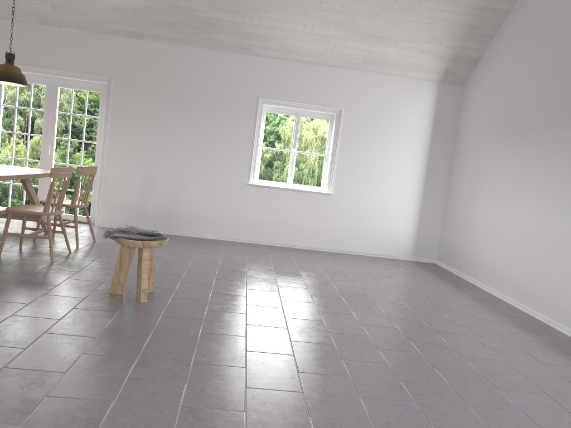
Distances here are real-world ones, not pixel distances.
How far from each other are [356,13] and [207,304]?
4.23 meters

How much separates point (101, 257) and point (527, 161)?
4.64 m

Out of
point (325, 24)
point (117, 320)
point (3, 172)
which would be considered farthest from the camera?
point (325, 24)

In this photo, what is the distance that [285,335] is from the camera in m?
3.45

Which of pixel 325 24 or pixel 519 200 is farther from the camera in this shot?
pixel 325 24

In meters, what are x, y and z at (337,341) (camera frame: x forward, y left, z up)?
(3.45, -0.36, -0.89)

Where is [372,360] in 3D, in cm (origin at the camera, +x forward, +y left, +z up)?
(319, -56, -94)

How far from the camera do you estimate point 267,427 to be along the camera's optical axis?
2223mm

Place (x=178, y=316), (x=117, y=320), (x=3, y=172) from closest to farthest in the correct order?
(x=117, y=320) → (x=178, y=316) → (x=3, y=172)

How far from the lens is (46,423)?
80.3 inches

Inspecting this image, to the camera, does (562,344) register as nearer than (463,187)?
Yes

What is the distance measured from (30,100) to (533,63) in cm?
648

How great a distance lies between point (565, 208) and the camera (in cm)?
461

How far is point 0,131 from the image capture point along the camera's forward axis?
6.95m

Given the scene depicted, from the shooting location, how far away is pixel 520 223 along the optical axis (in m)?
5.32

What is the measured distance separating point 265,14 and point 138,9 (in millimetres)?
1635

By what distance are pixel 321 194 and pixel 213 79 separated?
2.22 m

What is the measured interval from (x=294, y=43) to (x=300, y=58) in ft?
0.93

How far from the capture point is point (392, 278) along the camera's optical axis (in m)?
5.91

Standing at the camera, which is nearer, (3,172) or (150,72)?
(3,172)

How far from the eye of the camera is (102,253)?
17.5 feet

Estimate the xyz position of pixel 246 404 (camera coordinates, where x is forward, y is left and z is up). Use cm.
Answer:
(241, 19, -93)

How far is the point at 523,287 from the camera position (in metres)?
5.14
